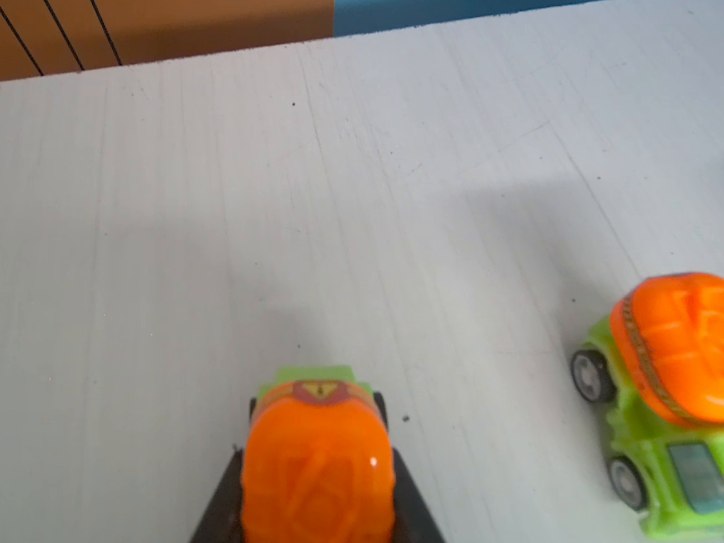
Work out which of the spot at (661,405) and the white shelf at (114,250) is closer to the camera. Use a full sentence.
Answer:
Checking the spot at (661,405) against the white shelf at (114,250), the one with less depth is the spot at (661,405).
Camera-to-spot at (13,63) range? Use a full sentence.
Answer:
The spot at (13,63) appears at a camera distance of 34.4cm.
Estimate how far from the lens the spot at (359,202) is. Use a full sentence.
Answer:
Measured from the camera, the spot at (359,202) is 14.8cm away.
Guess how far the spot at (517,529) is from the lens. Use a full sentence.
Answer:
Seen from the camera, the spot at (517,529) lies at a depth of 11.5cm.
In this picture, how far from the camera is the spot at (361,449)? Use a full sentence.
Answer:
Along the camera's viewing axis, the spot at (361,449) is 7.3cm out.
